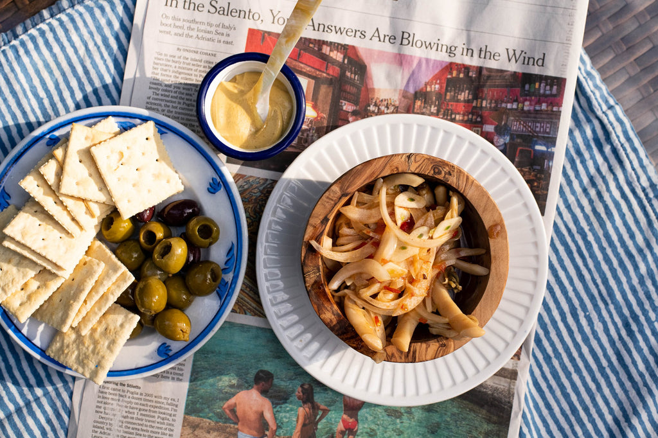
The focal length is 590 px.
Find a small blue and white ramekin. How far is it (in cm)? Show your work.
Position in the image: (228, 74)
Opposite edges: (207, 74), (295, 137)
Size in pixels = √((295 − 207)² + (137 − 74)²) = 108 px
Real size ≈ 7.8 cm
Depth = focal length × real size ÷ size in pixels = 590 × 7.8 ÷ 108 = 42.6 cm
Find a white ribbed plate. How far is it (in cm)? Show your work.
Position in the image: (295, 296)
Opposite edges: (283, 175), (515, 351)
Size in pixels = √((515 − 283)² + (351 − 175)²) = 291 px
Real size ≈ 21.6 cm
Depth = focal length × real size ÷ size in pixels = 590 × 21.6 ÷ 291 = 43.8 cm
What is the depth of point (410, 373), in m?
0.45
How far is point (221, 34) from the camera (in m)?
0.47
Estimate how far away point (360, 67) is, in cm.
47.7
